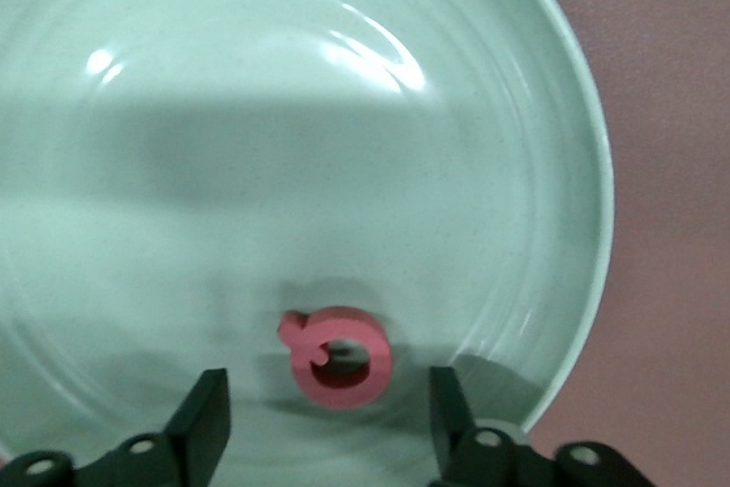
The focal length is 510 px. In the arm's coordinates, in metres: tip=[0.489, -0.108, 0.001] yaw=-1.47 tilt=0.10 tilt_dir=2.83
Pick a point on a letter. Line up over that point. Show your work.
Letter: pixel (339, 359)
Spot straight below the gripper: (328, 389)
Error right in the image ≈ 0.004 m
Error up in the image ≈ 0.012 m
Image right, in the arm's axes = (cos(yaw), sin(yaw)) = (cos(-1.47), sin(-1.47)) = (0.101, -0.995)
Image up, in the arm's axes = (-sin(yaw), cos(yaw)) = (0.995, 0.101)
Move = error right × image right + error up × image up = 0.004 × (0.101, -0.995) + 0.012 × (0.995, 0.101) = (0.012, -0.003) m
Target = tip + move = (0.489, -0.108) + (0.012, -0.003) = (0.501, -0.111) m
Length of the move = √(0.012² + (-0.003)²) = 0.012 m
Lined up before the move (within 0.02 m)? 0.012 < 0.02, so yes
